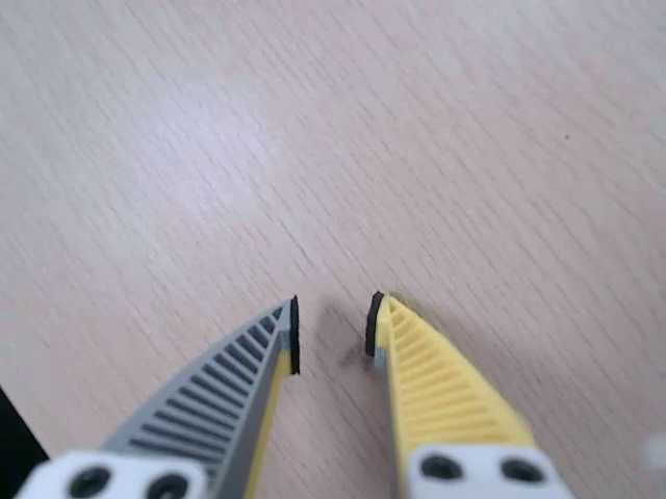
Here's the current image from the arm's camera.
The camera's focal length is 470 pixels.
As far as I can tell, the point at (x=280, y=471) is 137 millimeters from the camera.
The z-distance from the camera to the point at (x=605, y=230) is 116 millimeters.
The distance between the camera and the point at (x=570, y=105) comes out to 116 millimeters.
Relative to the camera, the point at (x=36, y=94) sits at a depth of 142 millimeters.
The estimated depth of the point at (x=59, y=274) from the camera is 145 millimeters.
